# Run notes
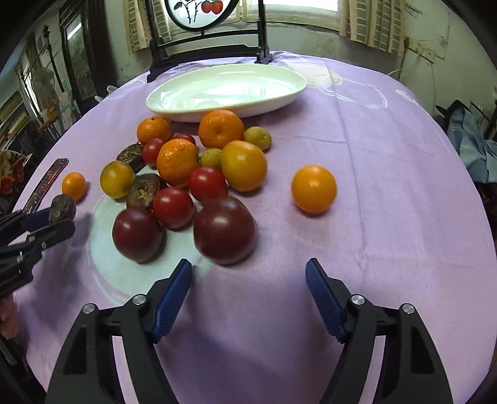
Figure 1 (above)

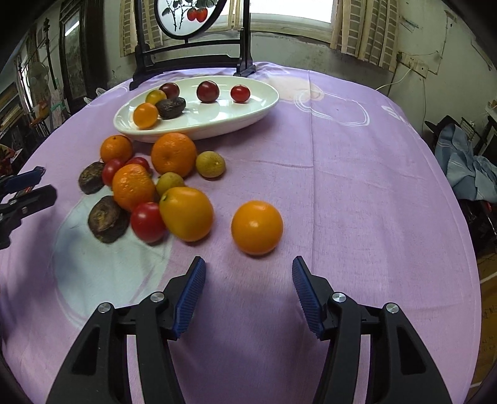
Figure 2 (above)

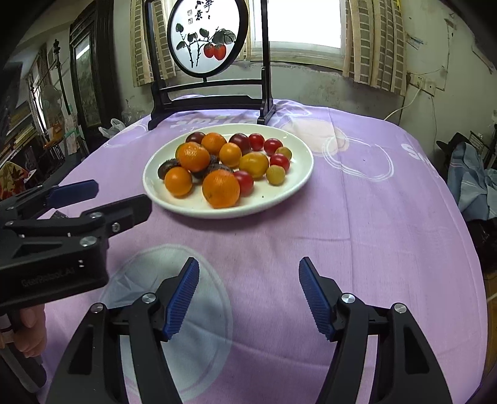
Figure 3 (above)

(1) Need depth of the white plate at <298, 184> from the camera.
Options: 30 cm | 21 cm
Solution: 21 cm
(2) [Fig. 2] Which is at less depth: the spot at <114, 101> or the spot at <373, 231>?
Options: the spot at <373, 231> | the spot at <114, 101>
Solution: the spot at <373, 231>
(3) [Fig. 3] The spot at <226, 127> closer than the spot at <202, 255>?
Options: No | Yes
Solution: No
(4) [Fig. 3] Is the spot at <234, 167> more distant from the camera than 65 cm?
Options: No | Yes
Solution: No
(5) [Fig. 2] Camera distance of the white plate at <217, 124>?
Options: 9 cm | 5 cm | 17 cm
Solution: 17 cm
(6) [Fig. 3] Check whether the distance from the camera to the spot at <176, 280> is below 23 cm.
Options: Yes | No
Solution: Yes
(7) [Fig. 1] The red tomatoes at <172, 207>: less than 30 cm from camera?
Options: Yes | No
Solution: Yes
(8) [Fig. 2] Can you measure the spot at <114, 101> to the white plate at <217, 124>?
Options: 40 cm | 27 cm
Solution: 40 cm
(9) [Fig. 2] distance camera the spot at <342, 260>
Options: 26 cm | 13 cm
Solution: 13 cm
